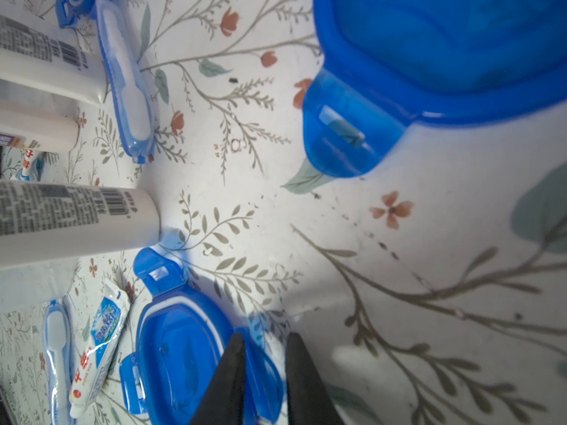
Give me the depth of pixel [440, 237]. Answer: Approximately 7.6 cm
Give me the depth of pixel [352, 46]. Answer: Approximately 7.9 cm
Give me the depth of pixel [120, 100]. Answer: Approximately 13.4 cm
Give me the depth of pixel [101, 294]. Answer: Approximately 18.6 cm
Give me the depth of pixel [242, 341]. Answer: Approximately 8.8 cm
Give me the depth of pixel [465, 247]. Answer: Approximately 7.3 cm
